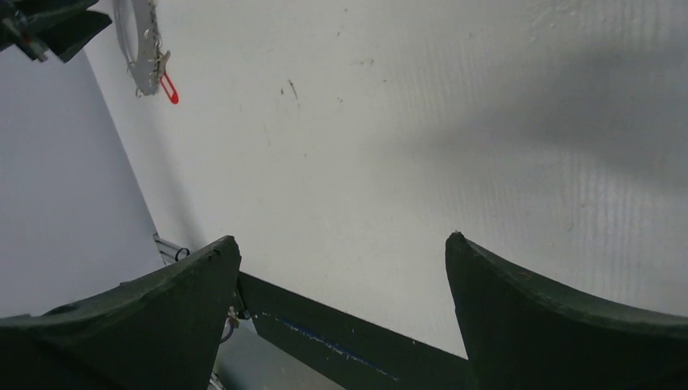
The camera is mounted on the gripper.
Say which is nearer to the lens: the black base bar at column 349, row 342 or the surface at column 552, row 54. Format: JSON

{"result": "surface at column 552, row 54"}

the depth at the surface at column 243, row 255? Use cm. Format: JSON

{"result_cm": 50}

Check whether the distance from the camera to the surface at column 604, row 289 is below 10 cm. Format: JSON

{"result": false}

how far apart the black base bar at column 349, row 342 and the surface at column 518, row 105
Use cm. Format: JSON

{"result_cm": 31}

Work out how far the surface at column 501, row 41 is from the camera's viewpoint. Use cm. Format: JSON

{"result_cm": 18}

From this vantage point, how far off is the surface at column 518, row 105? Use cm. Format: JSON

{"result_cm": 18}

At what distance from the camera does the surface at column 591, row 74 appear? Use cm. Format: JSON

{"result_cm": 16}

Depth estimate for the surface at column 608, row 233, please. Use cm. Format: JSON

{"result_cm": 17}

